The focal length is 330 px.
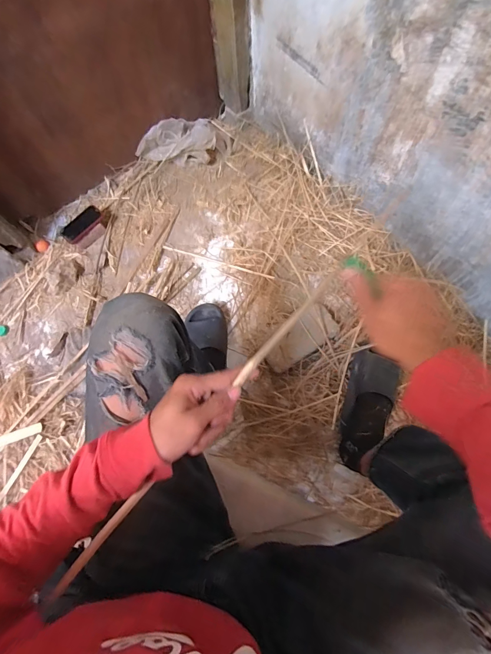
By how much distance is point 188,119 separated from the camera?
44.81 inches

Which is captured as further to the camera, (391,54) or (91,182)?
(91,182)

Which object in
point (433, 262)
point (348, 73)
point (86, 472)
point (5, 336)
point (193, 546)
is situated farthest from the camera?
point (5, 336)

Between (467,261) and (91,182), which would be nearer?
(467,261)

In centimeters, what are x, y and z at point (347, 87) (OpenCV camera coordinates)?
(24.0, -56.5, 78.5)

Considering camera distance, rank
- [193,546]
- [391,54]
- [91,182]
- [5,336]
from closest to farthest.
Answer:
[193,546], [391,54], [5,336], [91,182]

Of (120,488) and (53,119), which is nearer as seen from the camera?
(120,488)

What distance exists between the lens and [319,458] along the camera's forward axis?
0.833 metres

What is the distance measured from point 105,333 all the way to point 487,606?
465 millimetres

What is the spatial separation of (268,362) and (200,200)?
596mm

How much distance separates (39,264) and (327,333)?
897mm

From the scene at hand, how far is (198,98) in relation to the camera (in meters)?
1.117

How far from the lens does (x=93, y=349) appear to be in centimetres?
39.2

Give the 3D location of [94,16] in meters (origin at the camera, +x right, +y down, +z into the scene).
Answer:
(-0.358, -0.738, 0.790)

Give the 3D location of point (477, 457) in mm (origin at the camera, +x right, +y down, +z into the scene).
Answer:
(206, 116, 296)

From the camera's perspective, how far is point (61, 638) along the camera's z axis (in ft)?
0.933

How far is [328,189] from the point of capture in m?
1.010

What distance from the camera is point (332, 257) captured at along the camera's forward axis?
987 mm

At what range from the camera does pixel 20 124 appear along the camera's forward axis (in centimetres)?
87.1

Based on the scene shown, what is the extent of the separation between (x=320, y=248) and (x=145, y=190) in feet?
1.985

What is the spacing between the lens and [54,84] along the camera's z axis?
84.5cm

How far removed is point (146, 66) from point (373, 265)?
0.855 meters

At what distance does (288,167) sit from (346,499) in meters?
0.946
